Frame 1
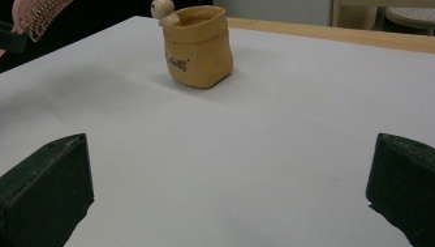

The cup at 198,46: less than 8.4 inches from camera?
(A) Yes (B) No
B

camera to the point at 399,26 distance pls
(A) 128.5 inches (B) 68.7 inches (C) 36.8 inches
B

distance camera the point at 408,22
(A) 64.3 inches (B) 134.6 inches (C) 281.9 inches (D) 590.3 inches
A

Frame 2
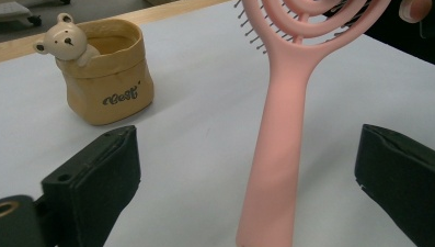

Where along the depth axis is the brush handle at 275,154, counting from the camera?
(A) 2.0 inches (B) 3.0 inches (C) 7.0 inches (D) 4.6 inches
D

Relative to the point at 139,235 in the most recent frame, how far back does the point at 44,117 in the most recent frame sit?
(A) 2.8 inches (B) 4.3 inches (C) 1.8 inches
A

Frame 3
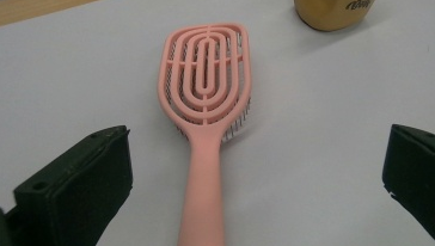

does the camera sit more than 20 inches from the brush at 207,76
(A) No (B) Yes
A

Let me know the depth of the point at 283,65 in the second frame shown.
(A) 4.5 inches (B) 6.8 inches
A

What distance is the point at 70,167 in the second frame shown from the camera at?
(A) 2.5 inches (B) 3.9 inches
A

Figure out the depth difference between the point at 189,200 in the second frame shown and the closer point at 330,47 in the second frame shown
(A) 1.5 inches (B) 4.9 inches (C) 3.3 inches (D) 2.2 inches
C

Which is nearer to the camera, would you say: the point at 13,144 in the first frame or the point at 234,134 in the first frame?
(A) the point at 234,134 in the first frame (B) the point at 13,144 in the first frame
A

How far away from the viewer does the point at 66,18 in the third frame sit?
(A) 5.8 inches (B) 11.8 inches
B

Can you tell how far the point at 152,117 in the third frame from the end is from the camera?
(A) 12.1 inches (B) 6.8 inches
A

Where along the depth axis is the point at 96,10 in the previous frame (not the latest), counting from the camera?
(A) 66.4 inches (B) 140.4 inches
A

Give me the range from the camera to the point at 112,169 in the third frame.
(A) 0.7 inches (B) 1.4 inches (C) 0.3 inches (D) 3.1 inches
D

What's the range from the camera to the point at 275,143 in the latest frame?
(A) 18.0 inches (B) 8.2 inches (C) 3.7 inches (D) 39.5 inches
B

